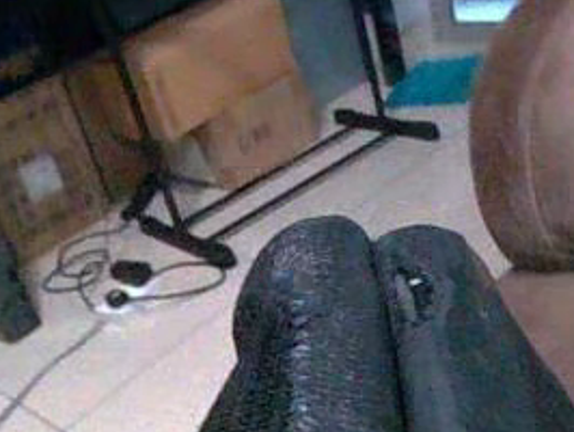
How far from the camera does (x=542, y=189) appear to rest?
0.878 m

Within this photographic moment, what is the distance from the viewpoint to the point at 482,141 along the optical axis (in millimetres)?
905

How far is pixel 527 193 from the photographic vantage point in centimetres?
88.4

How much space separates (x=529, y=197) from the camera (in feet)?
2.900
